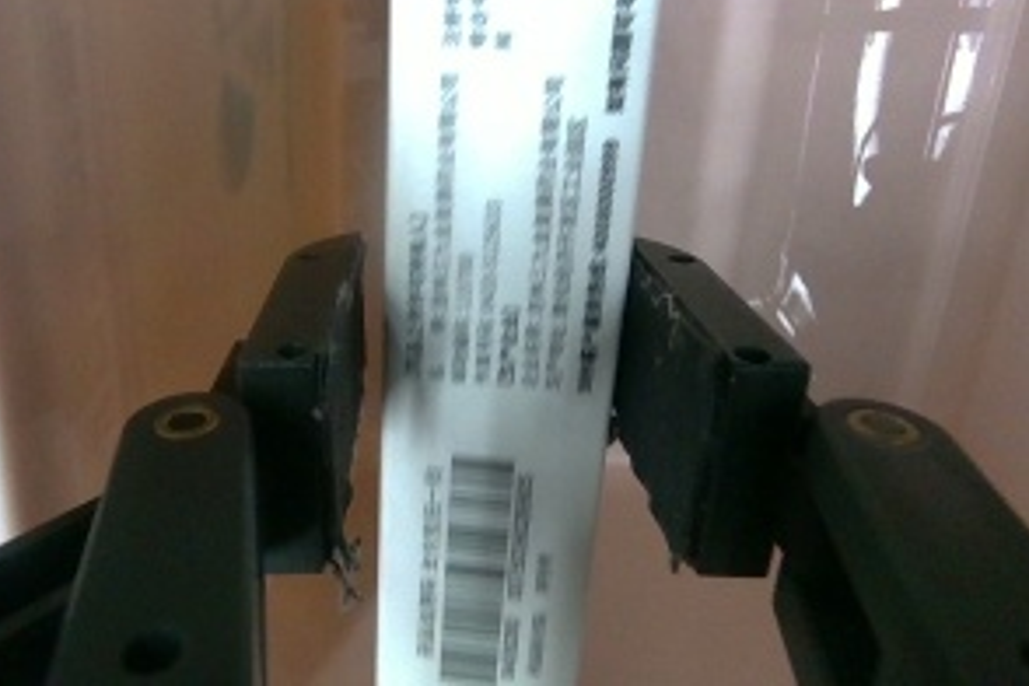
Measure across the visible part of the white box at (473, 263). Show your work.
Real size ≈ 2.5 cm
Edges: (388, 261), (629, 269)
Size in pixels = √((629 - 388)² + (269 - 261)²) = 241 px
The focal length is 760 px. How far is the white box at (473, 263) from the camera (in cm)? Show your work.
Depth = focal length × real size / size in pixels = 760 × 2.5 / 241 = 7.9 cm
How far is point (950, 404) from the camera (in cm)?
18.3
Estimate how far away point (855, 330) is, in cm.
18.1
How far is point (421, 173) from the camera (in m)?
0.077
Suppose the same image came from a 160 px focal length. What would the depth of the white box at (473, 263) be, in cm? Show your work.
Depth = focal length × real size / size in pixels = 160 × 2.5 / 241 = 1.7 cm
